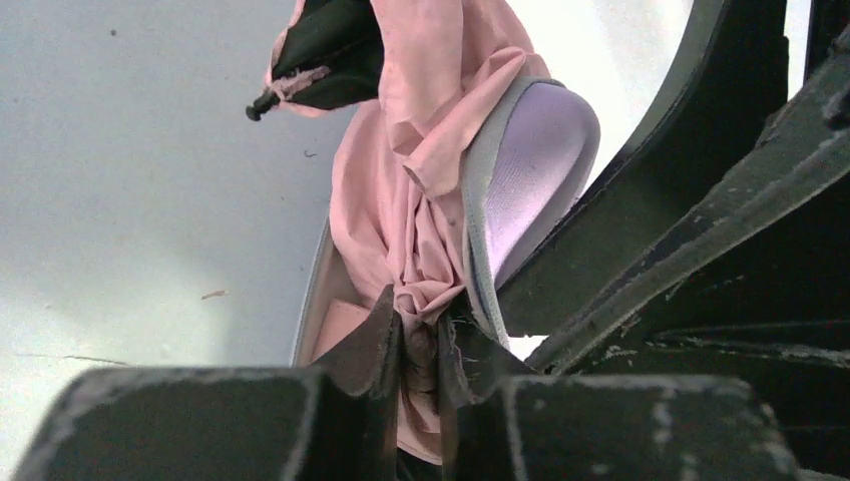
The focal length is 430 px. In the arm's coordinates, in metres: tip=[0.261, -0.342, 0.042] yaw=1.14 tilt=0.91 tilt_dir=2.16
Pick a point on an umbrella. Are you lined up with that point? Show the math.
Umbrella: at (401, 180)
Going straight down, the gripper lands at: (423, 296)
Error right in the picture ≈ -0.017 m
Error up in the picture ≈ 0.039 m
Picture right, in the arm's axes = (cos(yaw), sin(yaw)) = (cos(1.14), sin(1.14)) = (0.418, 0.909)
Picture up, in the arm's axes = (-sin(yaw), cos(yaw)) = (-0.909, 0.418)
Move = error right × picture right + error up × picture up = -0.017 × (0.418, 0.909) + 0.039 × (-0.909, 0.418) = (-0.043, 0.001) m
Target = tip + move = (0.261, -0.342) + (-0.043, 0.001) = (0.218, -0.341) m
Distance to move = √((-0.043)² + 0.001²) = 0.043 m
Lined up (within 0.02 m)? 0.043 ≥ 0.02, so no
